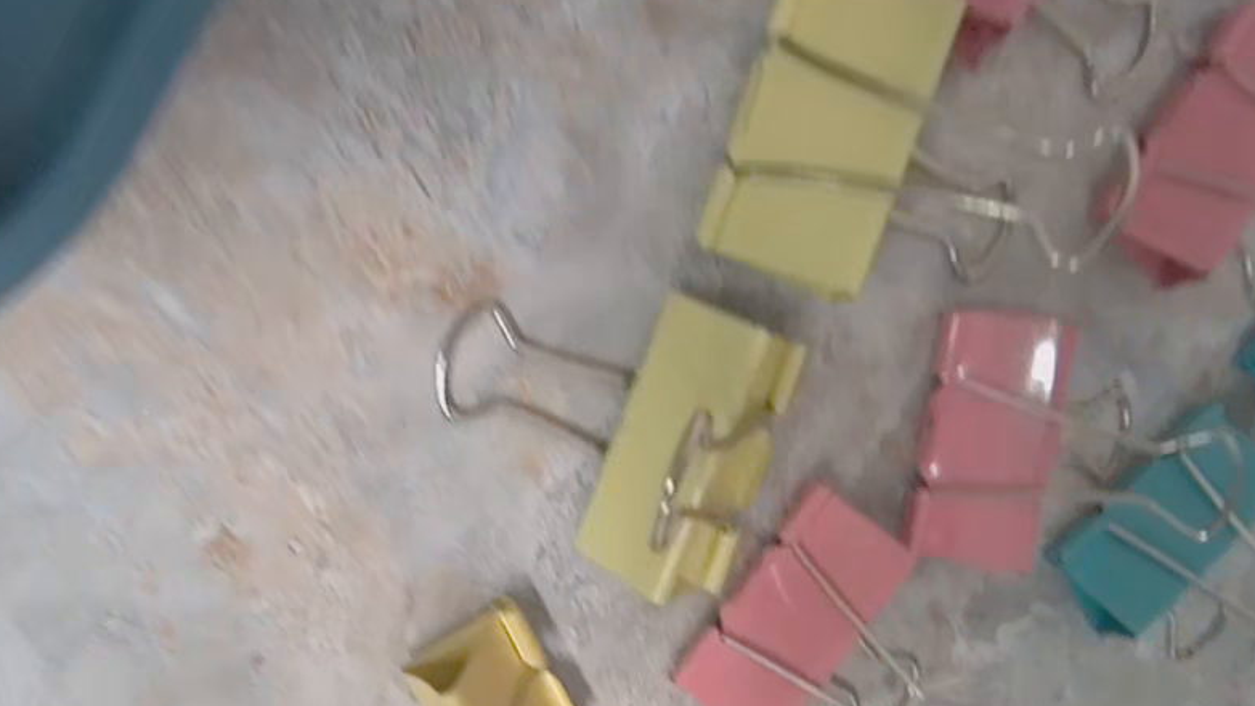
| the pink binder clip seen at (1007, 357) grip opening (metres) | 0.028 |
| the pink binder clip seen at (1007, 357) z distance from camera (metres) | 0.222 |
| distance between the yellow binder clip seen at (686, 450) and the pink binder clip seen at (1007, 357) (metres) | 0.075 |
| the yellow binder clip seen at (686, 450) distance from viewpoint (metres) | 0.201 |
